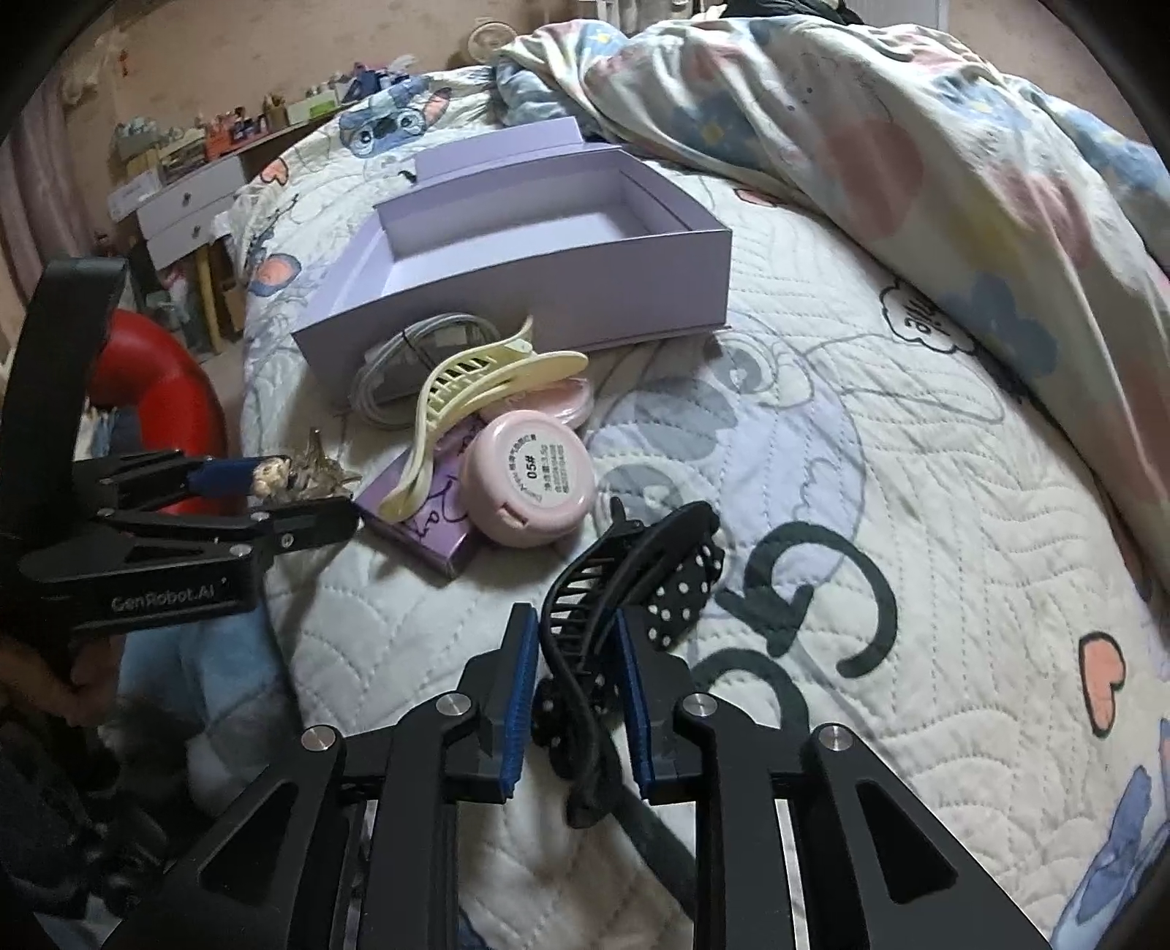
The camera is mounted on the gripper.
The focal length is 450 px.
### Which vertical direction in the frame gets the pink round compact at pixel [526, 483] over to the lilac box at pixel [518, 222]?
up

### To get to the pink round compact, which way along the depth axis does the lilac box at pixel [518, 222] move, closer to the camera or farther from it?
closer

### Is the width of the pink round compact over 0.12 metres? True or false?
False.

